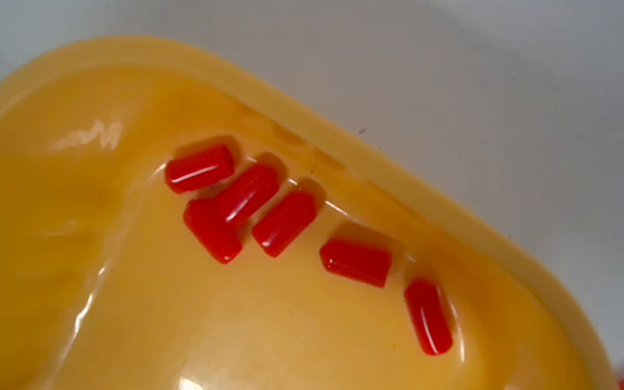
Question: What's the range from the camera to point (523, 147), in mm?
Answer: The depth is 149 millimetres.

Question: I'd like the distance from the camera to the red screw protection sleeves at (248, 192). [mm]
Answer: Roughly 147 millimetres from the viewpoint.

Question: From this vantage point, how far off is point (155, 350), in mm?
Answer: Depth: 156 millimetres.

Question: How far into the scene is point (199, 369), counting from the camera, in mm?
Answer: Depth: 155 millimetres.

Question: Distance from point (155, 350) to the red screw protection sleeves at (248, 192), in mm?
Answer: I get 66 millimetres.

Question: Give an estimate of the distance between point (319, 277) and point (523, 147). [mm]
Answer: Roughly 80 millimetres in a straight line.

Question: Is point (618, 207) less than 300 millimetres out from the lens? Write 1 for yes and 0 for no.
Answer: 1

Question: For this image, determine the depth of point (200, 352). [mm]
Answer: 155 millimetres, roughly.

